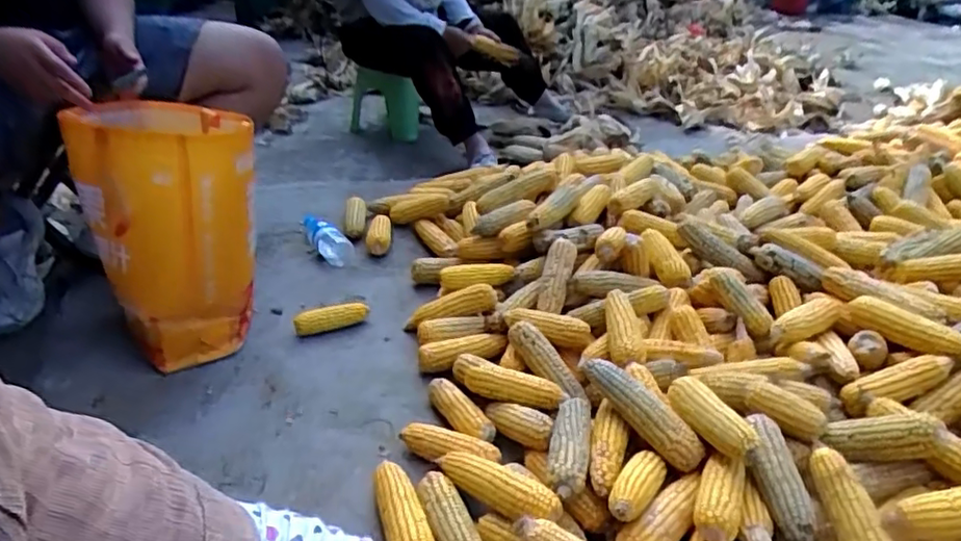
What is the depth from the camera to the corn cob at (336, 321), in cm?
123.9
